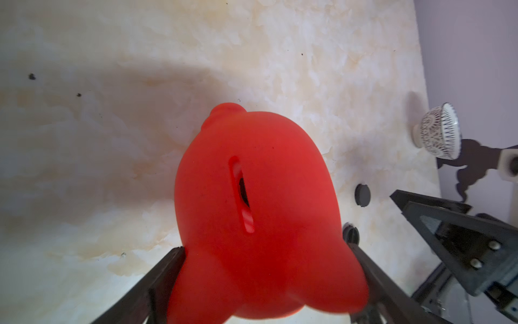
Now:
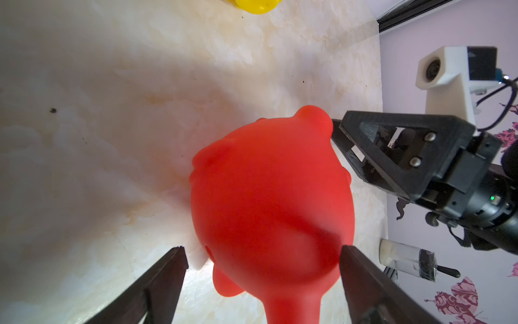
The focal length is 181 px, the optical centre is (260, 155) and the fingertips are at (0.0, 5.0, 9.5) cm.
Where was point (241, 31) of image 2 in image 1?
[226, 16]
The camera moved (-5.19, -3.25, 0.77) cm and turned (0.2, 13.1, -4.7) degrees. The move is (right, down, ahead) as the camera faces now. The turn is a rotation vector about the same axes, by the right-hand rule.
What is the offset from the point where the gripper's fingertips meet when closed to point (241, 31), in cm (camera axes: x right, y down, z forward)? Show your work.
Same point in image 1: (226, 16)
Lens distortion: small
Corrected for the turn = (226, 16) rotated by (-0.2, -13.1, 4.7) degrees = (193, 4)
Disparity in x = 193 - 241 = -48 px
Pixels from centre = 193 - 260 = -67 px
Depth = (focal length * move right - pixels from centre * move ahead) / disparity = (181 * (-5.19) - (-67) * 0.77) / (-48) = (-939.39 - (-51.59)) / (-48) = -887.8 / (-48) = 18.5 cm
Right of the camera ~ -1.9 cm
Down from the camera ~ -11.9 cm
From the fingertips = (right, down, depth) - fingertips = (-1.9, -11.9, 18.5) - (0.0, 5.0, 9.5) = (-1.9, -16.9, 9.0) cm
Between the fingers? no
